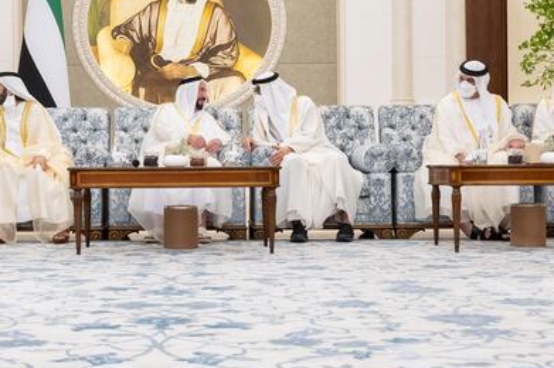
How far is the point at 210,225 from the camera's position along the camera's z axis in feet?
28.4

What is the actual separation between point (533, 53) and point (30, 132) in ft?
17.5

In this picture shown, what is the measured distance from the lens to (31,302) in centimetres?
497

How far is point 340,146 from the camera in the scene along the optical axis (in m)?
9.20

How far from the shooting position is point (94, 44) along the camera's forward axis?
1168 cm

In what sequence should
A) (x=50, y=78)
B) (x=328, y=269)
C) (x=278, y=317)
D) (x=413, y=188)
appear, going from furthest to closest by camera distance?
(x=50, y=78), (x=413, y=188), (x=328, y=269), (x=278, y=317)

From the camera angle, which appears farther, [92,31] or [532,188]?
[92,31]

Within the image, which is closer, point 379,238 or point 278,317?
point 278,317

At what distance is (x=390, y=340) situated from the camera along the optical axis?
4.00 m

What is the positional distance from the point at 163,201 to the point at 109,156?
57cm

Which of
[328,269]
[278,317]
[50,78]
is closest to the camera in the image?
[278,317]

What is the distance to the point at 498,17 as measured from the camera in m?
11.9

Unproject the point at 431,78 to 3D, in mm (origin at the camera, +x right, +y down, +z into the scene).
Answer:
(1587, -1092, 11651)

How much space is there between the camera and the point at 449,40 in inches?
457

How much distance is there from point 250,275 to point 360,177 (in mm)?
2702

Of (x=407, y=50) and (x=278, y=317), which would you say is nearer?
(x=278, y=317)

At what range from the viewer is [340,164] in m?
8.56

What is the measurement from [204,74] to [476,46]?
9.39ft

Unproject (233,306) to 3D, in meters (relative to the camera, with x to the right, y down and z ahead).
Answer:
(-0.19, 0.53, 4.86)

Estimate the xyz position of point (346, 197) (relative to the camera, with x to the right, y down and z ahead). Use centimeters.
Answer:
(52, 10, 850)

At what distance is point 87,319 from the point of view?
176 inches

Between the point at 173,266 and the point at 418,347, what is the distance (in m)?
2.89

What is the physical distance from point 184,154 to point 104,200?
102cm
